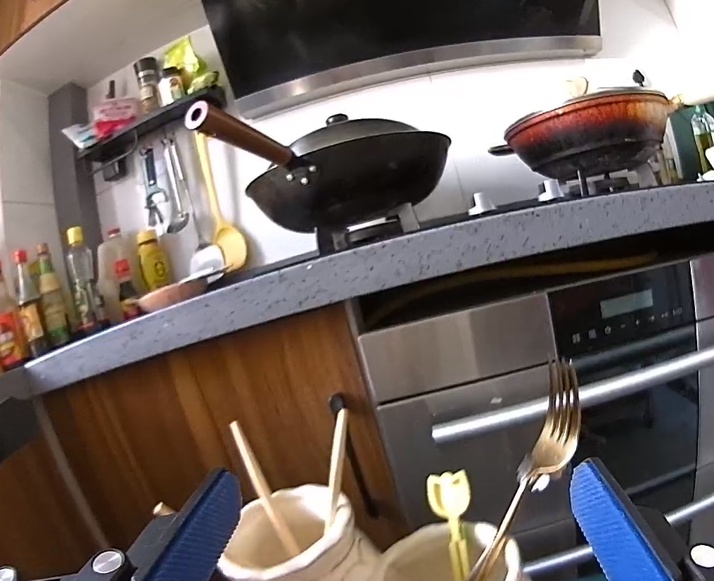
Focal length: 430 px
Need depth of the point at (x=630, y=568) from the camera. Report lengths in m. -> Approximately 0.061 metres
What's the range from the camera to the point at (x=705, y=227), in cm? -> Approximately 46.5 centimetres
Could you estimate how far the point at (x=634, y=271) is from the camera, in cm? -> Approximately 40.5 centimetres
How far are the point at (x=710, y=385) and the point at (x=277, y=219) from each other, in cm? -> Approximately 68.5 centimetres
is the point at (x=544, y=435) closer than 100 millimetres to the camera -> No
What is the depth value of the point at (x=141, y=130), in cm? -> Approximately 92.8 centimetres
